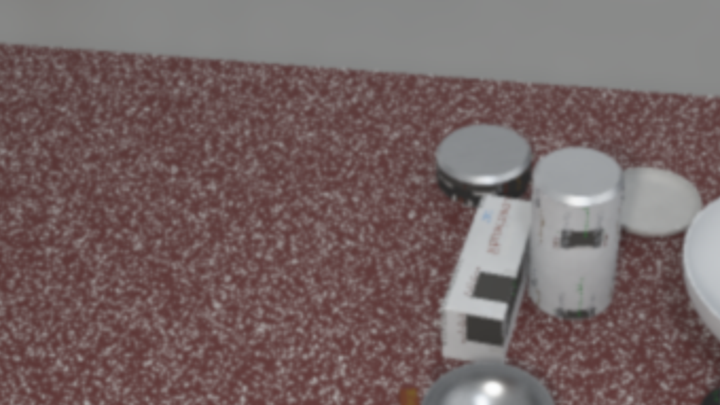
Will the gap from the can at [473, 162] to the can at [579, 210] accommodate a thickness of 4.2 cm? Yes
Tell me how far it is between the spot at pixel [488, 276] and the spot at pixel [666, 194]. 22.6 cm
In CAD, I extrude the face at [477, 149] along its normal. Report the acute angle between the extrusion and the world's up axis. 0 deg
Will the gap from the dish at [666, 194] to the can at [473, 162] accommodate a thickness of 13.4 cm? No
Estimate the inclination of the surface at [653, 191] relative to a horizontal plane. 2 deg
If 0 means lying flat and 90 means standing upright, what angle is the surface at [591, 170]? 0 deg
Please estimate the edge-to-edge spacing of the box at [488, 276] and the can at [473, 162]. 3.9 cm
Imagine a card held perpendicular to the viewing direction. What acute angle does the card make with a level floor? 50 deg
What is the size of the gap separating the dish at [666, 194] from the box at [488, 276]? 6.9 cm
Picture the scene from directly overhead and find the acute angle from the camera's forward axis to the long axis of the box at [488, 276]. 23 deg
